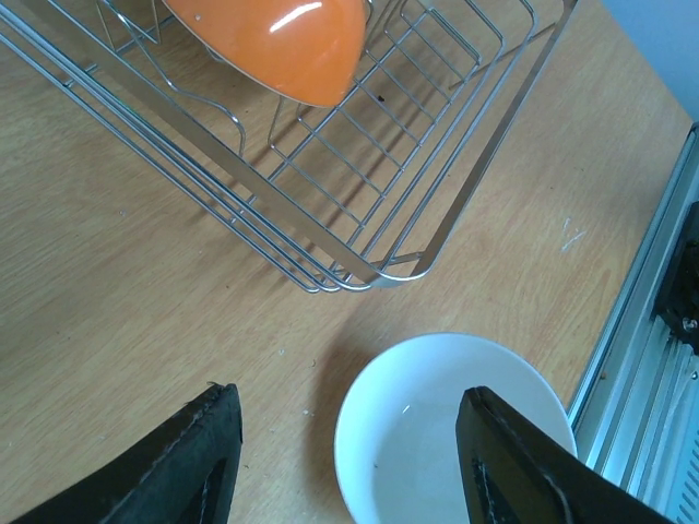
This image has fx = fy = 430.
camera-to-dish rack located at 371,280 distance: 17.4 cm
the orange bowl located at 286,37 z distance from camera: 17.7 cm
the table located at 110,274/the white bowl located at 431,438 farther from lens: the white bowl
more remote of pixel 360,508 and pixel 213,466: pixel 360,508
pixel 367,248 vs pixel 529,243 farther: pixel 529,243
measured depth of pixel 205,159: 26.9 cm
